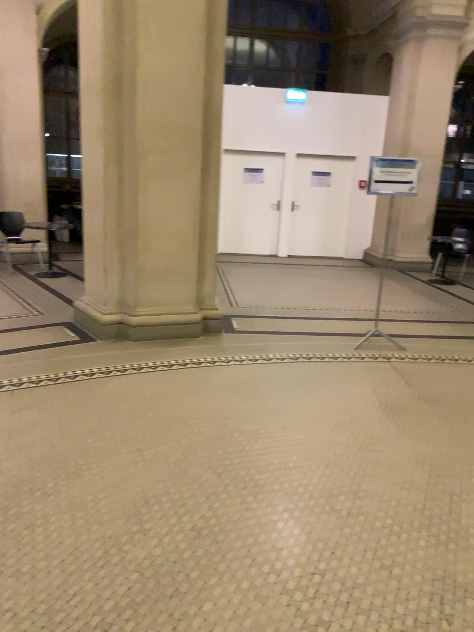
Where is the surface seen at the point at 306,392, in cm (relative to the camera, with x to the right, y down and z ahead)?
(51, 61, 382)

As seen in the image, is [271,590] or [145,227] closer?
[271,590]

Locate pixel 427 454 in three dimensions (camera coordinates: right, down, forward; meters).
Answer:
(1.11, 0.84, 3.03)

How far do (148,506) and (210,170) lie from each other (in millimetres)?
3322

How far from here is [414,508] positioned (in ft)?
8.24

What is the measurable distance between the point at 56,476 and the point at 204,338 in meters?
2.43

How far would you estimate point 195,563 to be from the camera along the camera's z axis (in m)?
2.08

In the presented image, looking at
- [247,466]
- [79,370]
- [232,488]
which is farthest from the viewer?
[79,370]

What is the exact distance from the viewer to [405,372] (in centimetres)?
435

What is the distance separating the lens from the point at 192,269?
492 cm

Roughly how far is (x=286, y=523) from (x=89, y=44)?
395cm

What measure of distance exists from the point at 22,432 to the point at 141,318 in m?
1.97

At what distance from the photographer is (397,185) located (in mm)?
4750

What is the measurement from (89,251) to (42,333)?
2.80 ft

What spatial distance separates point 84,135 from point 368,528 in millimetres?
3835

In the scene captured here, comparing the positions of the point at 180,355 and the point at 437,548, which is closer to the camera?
the point at 437,548

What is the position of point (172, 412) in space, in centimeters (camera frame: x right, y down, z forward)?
(-41, 67, 338)

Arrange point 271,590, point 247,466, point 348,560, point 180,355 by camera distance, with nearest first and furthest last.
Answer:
1. point 271,590
2. point 348,560
3. point 247,466
4. point 180,355

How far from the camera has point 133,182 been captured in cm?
459

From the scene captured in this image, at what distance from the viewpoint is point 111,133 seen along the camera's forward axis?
452 cm

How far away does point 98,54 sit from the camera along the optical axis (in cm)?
430

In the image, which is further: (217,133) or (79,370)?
(217,133)

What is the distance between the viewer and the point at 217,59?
4551 mm
